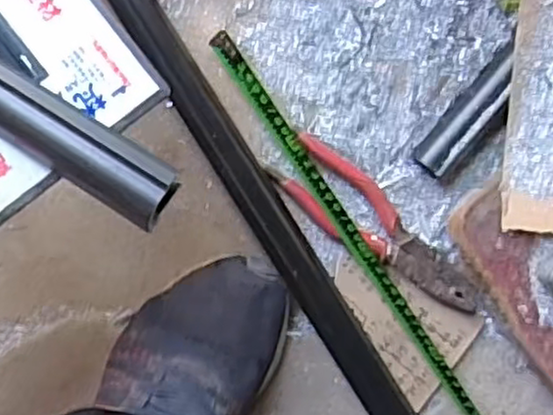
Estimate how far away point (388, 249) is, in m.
0.532
